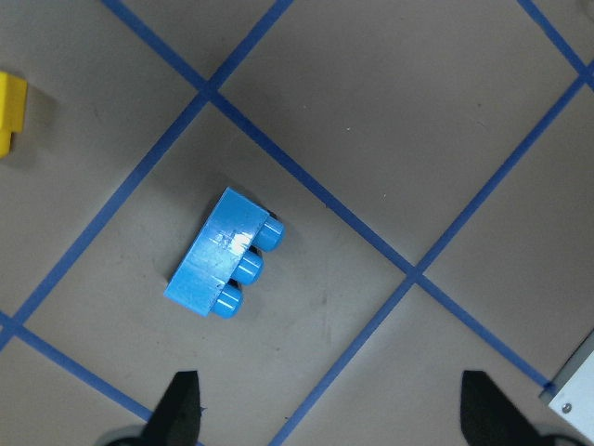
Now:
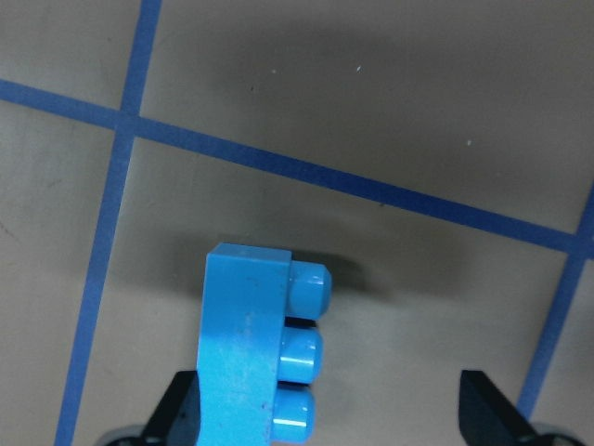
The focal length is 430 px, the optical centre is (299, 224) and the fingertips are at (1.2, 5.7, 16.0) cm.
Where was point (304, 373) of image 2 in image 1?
[247, 279]
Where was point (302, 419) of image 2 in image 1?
[233, 305]
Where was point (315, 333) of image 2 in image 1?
[262, 259]
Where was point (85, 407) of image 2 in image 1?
[92, 250]
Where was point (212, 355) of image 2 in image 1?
[203, 245]
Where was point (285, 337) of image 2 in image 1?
[246, 255]
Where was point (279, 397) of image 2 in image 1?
[226, 287]
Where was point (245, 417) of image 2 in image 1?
[204, 288]
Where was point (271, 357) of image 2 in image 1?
[235, 262]
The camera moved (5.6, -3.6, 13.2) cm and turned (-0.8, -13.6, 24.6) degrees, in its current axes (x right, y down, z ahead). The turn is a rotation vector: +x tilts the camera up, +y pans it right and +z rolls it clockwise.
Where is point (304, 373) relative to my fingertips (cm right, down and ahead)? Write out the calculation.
Same point in image 1: (247, 279)
Lens distortion: small
Without the rotation = (247, 279) rotated by (0.8, 13.6, -24.6) degrees = (373, 268)
Disparity in y = 268 - 373 = -105 px
Pixels from centre = 268 - 224 = 44 px
Depth = (focal length × move down - pixels from centre × move ahead) / disparity = (430 × (-3.6) - 44 × 13.2) / (-105) = (-1548 - 580.8) / (-105) = -2128.8 / (-105) = 20.3 cm
Right of the camera = (x - centre x) × depth / focal length = (304 - 299) × 20.3 / 430 = 0.2 cm
Down from the camera = (y - centre y) × depth / focal length = (373 - 224) × 20.3 / 430 = 7.0 cm
From the fingertips = (right, down, depth) - fingertips = (0.2, 7.0, 20.3) - (1.2, 5.7, 16.0) = (-1.0, 1.3, 4.3) cm
If I closed now, would that point be between the fingertips? no
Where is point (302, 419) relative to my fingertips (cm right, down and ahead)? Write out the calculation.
Same point in image 1: (233, 305)
Lens distortion: small
Without the rotation = (233, 305) rotated by (0.8, 13.6, -24.6) degrees = (371, 297)
Disparity in y = 297 - 419 = -122 px
Pixels from centre = 297 - 224 = 73 px
Depth = (focal length × move down - pixels from centre × move ahead) / disparity = (430 × (-3.6) - 73 × 13.2) / (-122) = (-1548 - 963.6) / (-122) = -2511.6 / (-122) = 20.6 cm
Right of the camera = (x - centre x) × depth / focal length = (302 - 299) × 20.6 / 430 = 0.1 cm
Down from the camera = (y - centre y) × depth / focal length = (419 - 224) × 20.6 / 430 = 9.3 cm
From the fingertips = (right, down, depth) - fingertips = (0.1, 9.3, 20.6) - (1.2, 5.7, 16.0) = (-1.1, 3.6, 4.6) cm
If I closed now, would that point be between the fingertips? no
